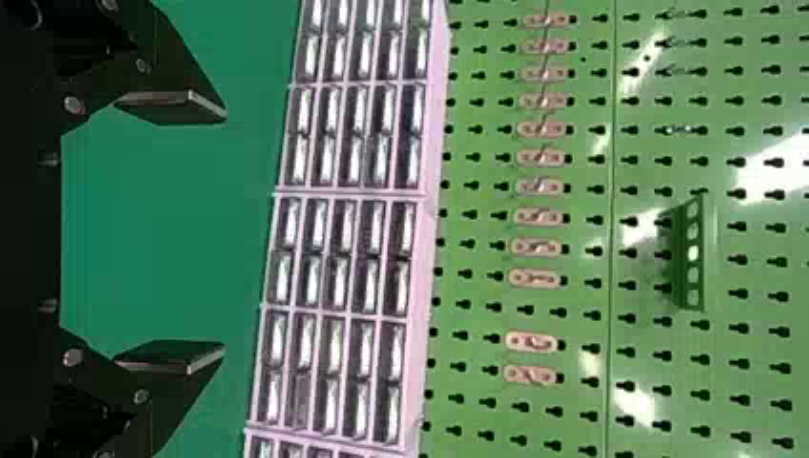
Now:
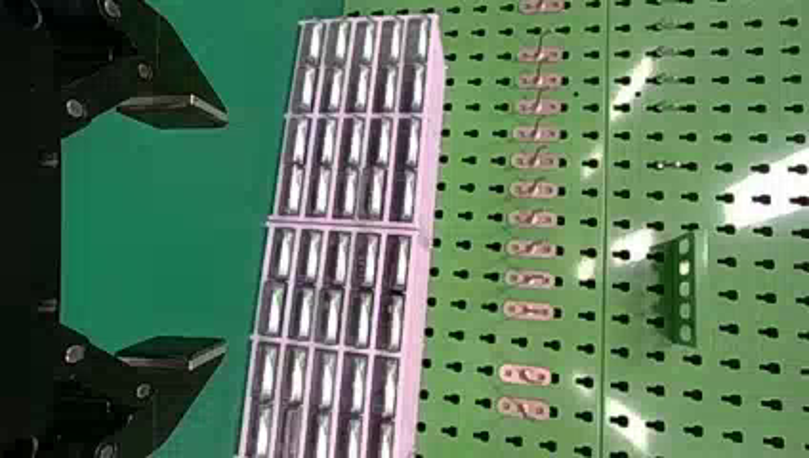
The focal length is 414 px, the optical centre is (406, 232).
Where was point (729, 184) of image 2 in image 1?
[741, 147]
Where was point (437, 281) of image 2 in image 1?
[444, 251]
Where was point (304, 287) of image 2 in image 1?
[311, 255]
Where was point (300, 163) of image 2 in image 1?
[305, 132]
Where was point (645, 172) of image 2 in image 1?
[654, 137]
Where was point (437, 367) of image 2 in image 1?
[444, 336]
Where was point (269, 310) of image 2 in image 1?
[277, 279]
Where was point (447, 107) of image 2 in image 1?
[452, 77]
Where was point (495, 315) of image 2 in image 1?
[501, 284]
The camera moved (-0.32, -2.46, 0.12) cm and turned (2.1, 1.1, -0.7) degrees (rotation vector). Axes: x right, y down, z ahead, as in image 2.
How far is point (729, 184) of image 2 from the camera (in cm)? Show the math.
Match in image 1: (741, 147)
Lens distortion: small
With the camera's turn undone = (741, 147) rotated by (-2.1, -1.1, 0.7) degrees = (727, 168)
Parallax in y = 168 - 184 = -16 px
Pixels from centre = 168 - 232 = -64 px
Depth = (focal length * move down - pixels from centre * move ahead) / parallax = (414 * (-2.46) - (-64) * 0.12) / (-16) = (-1018.44 - (-7.68)) / (-16) = -1010.76 / (-16) = 63.2 cm
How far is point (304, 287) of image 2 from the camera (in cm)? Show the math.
Match in image 1: (311, 255)
Lens distortion: small
With the camera's turn undone = (311, 255) rotated by (-2.1, -1.1, 0.7) degrees = (302, 269)
Parallax in y = 269 - 287 = -18 px
Pixels from centre = 269 - 232 = 37 px
Depth = (focal length * move down - pixels from centre * move ahead) / parallax = (414 * (-2.46) - 37 * 0.12) / (-18) = (-1018.44 - 4.44) / (-18) = -1022.88 / (-18) = 56.8 cm
